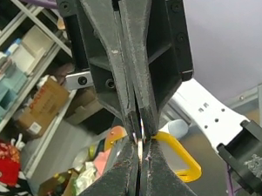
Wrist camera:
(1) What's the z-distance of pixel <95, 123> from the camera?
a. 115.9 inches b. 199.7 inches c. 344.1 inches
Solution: a.
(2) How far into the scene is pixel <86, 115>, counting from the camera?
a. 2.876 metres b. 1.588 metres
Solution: a.
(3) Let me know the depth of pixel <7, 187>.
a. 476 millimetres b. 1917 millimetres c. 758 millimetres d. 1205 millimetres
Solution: b.
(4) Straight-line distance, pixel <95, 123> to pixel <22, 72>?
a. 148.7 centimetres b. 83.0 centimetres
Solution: b.
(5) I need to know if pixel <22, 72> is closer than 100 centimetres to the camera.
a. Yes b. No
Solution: b.
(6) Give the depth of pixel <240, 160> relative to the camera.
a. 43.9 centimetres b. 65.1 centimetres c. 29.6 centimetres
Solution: a.
